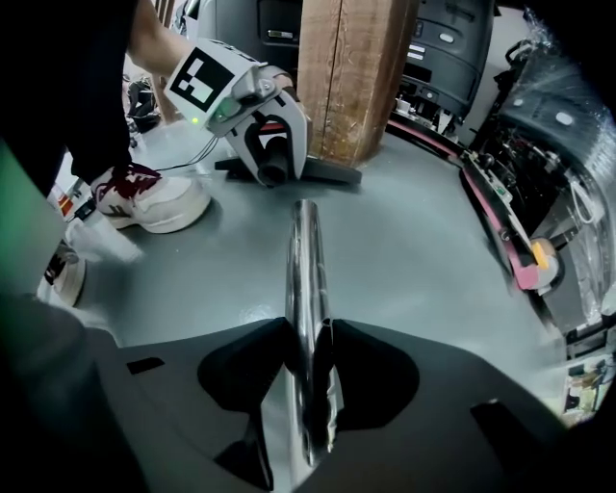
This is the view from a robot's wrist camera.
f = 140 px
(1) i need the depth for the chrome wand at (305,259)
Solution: 0.118 m
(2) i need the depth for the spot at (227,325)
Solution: 0.125 m
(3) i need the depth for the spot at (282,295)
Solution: 0.148 m
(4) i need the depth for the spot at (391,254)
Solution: 0.184 m
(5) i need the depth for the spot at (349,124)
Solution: 0.206 m
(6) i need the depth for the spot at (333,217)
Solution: 0.211 m
